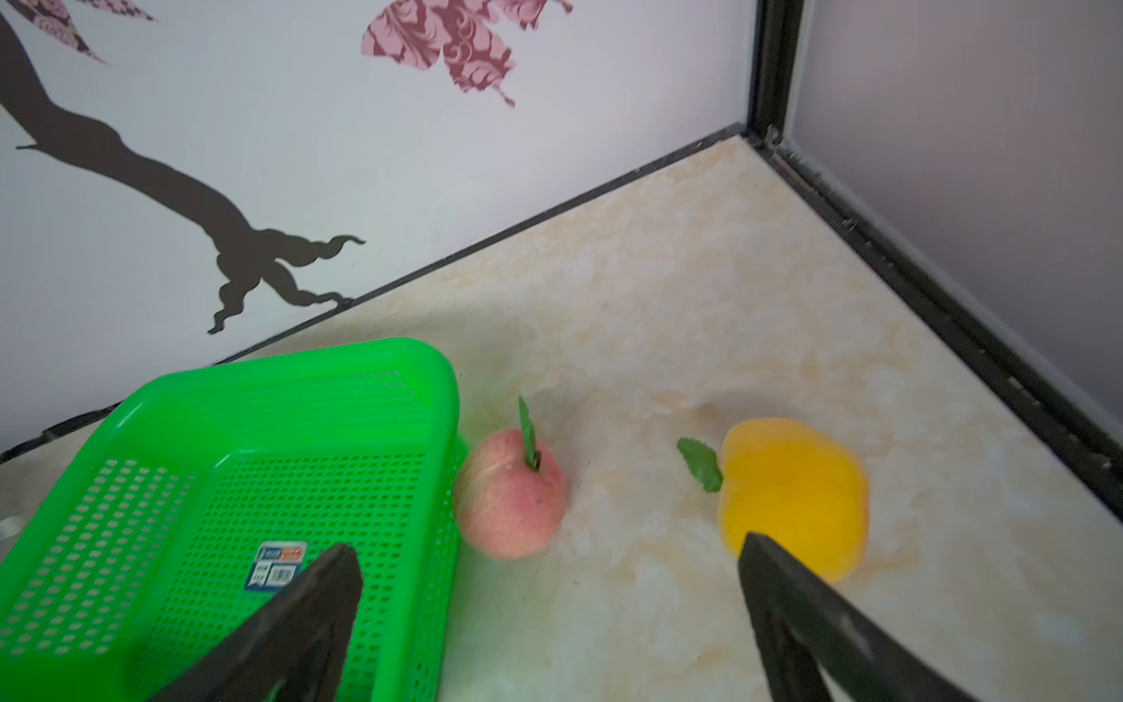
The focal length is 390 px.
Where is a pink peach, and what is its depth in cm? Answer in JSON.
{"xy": [510, 493], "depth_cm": 23.5}
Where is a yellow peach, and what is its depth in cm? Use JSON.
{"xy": [791, 485], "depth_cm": 18.8}
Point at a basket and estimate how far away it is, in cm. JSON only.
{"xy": [303, 365], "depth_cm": 31.7}
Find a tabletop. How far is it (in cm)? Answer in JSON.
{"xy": [668, 305], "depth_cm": 35.1}
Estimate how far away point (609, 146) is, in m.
0.462
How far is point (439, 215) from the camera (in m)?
0.479
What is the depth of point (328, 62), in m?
0.360
